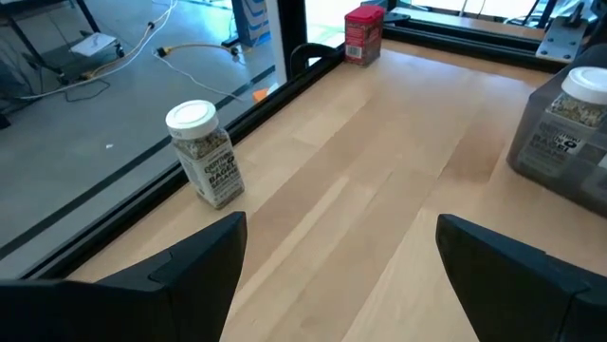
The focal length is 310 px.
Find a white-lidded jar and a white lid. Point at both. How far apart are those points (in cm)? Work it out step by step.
White-lidded jar: at (201, 139), depth ≈ 27.8 cm
White lid: at (193, 122), depth ≈ 26.7 cm
Offset in the image plane ≈ 1.4 cm
Depth offset = 27.8 − 26.7 = 1.1 cm
Total distance = √(offset in the image plane² + depth offset²) = √(1.4² + 1.1²) = 1.8 cm
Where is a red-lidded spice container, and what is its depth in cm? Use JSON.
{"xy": [365, 18], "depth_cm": 48.0}
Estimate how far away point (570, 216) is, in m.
0.30
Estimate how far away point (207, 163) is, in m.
0.29
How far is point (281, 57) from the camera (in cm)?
139.9
